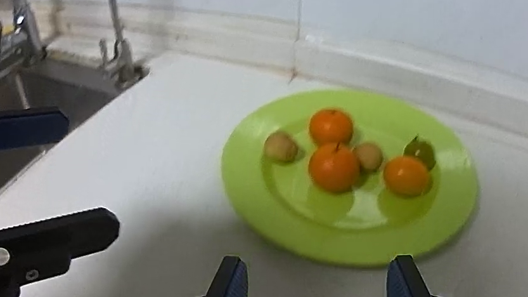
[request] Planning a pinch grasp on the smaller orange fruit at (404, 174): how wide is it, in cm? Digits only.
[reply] 3.7
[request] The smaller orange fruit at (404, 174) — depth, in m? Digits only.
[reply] 0.308
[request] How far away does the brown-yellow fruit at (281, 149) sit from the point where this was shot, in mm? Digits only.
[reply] 327
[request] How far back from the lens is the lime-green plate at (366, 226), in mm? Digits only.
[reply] 293
